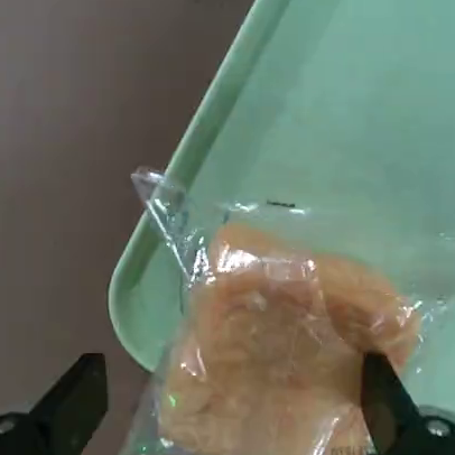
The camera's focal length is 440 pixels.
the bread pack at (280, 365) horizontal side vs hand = right
